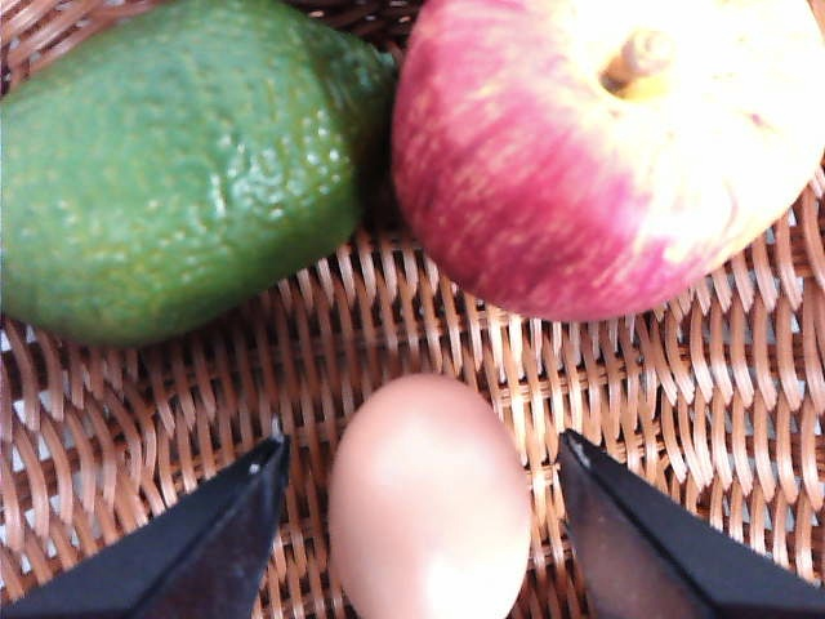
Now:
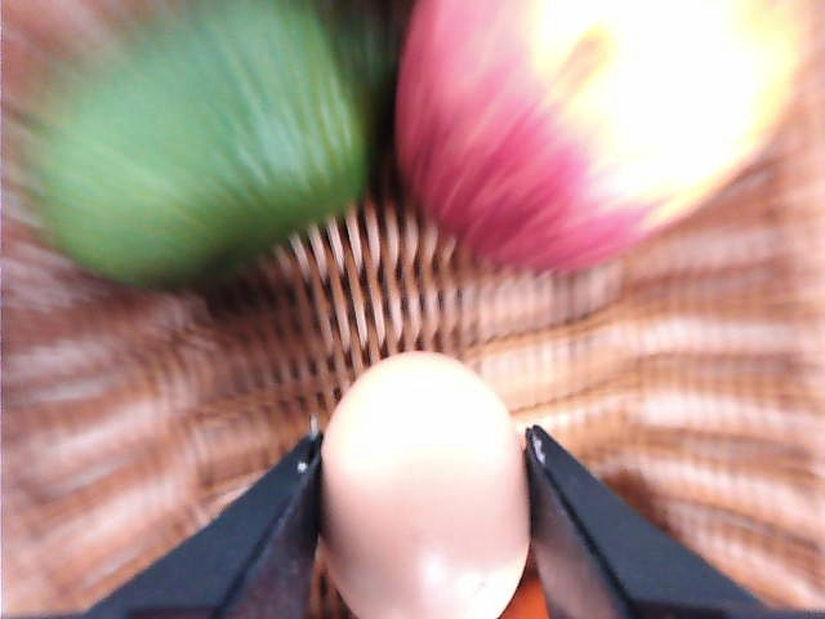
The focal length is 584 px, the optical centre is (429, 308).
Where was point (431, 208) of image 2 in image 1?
[433, 249]
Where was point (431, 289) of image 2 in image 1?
[433, 326]
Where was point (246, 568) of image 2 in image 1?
on the gripper
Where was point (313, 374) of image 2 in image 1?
[298, 422]
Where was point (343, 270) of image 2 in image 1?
[333, 304]
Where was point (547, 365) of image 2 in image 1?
[561, 414]
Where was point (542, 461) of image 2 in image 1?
on the gripper
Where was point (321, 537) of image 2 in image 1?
on the gripper
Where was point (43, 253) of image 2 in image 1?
out of view
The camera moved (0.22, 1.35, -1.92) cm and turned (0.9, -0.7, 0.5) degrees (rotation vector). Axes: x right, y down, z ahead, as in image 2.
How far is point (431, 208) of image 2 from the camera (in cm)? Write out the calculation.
Match in image 1: (433, 249)
Lens distortion: small
Without the rotation = (433, 249) rotated by (-0.9, 0.7, -0.5) degrees = (440, 258)
Shift in y = 258 - 208 = 50 px
Pixels from centre = 258 - 308 = -50 px
Depth = (focal length × move down - pixels from centre × move ahead) / shift = (584 × 1.35 - (-50) × (-1.92)) / 50 = (788.4 - 96) / 50 = 692.4 / 50 = 13.8 cm
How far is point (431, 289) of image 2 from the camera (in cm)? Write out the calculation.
Match in image 1: (433, 326)
Lens distortion: small
Without the rotation = (433, 326) rotated by (-0.9, 0.7, -0.5) degrees = (440, 335)
Shift in y = 335 - 289 = 46 px
Pixels from centre = 335 - 308 = 27 px
Depth = (focal length × move down - pixels from centre × move ahead) / shift = (584 × 1.35 - 27 × (-1.92)) / 46 = (788.4 - (-51.84)) / 46 = 840.24 / 46 = 18.3 cm
